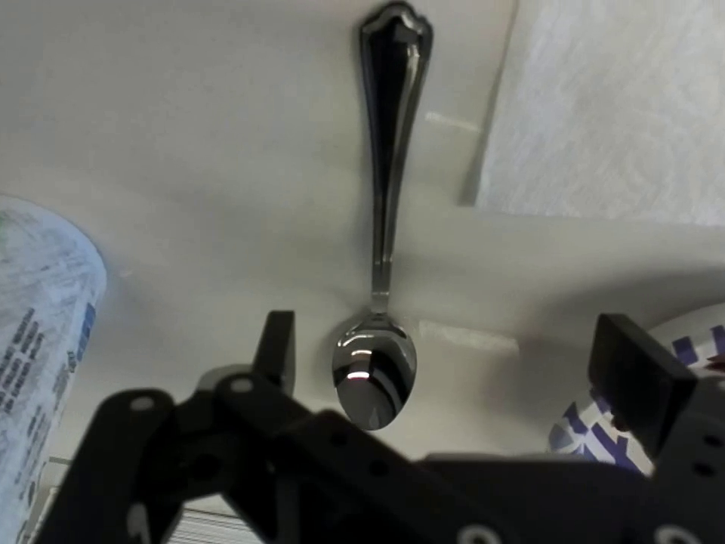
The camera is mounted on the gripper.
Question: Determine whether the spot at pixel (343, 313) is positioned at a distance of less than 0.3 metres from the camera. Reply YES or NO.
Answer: YES

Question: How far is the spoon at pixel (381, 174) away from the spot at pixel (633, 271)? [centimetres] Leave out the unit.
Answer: 10.1

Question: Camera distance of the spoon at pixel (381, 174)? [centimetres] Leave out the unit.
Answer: 17.4

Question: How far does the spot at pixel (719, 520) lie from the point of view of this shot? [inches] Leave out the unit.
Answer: 2.9

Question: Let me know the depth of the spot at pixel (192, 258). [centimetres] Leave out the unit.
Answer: 20.1

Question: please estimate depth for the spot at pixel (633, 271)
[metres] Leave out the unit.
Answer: 0.204

